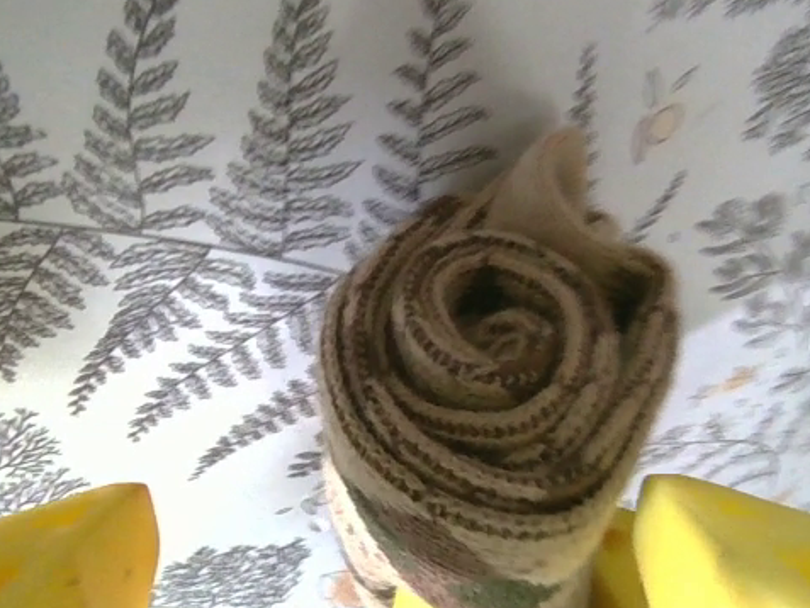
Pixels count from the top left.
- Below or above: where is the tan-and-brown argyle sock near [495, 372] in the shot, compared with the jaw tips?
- Above.
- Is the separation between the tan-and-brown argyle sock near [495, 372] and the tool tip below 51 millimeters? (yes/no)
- Yes.
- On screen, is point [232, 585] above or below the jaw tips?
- Below.
